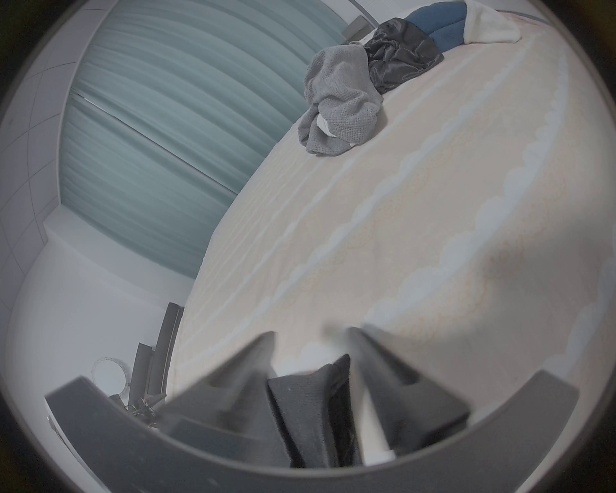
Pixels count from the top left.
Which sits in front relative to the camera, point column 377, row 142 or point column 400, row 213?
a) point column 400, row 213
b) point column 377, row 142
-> a
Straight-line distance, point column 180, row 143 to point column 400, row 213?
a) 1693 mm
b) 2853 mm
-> a
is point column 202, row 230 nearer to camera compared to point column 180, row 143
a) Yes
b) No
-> b
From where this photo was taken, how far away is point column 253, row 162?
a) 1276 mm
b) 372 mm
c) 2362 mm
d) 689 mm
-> a
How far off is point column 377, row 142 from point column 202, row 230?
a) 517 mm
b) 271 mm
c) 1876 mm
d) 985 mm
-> c
